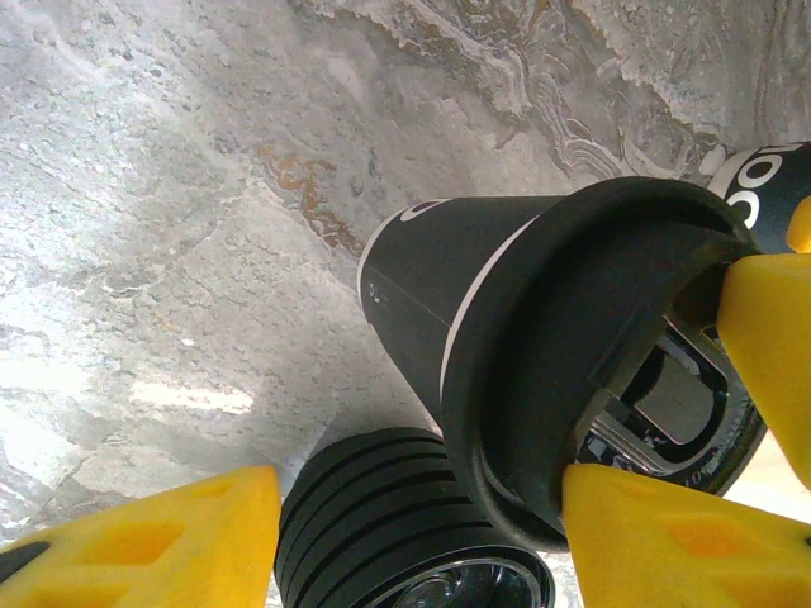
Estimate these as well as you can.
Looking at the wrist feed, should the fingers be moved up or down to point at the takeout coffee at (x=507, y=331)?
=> up
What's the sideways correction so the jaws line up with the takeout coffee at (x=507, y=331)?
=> right 16 mm
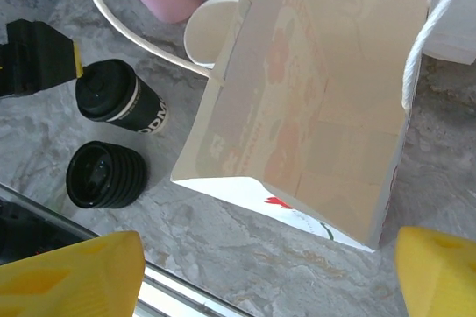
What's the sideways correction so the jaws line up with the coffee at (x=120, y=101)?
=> left 184 mm
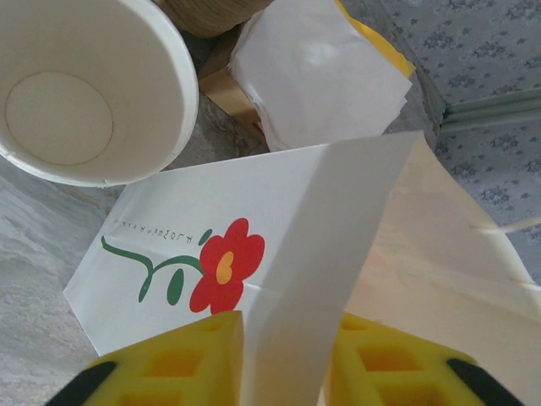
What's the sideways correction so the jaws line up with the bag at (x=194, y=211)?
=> left 42 mm
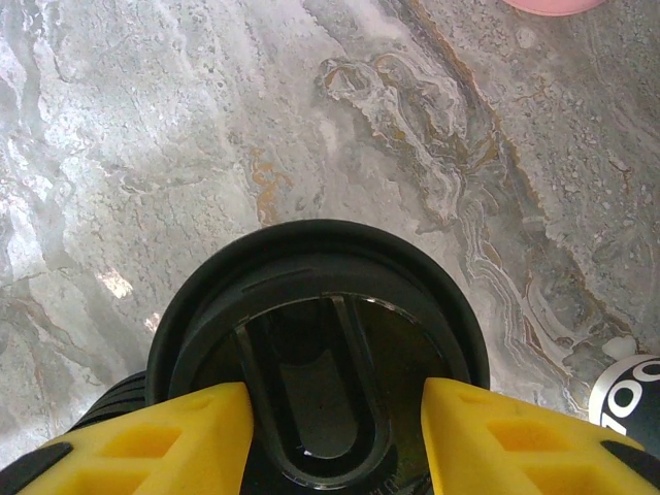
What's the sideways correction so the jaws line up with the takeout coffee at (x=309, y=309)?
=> left 6 mm
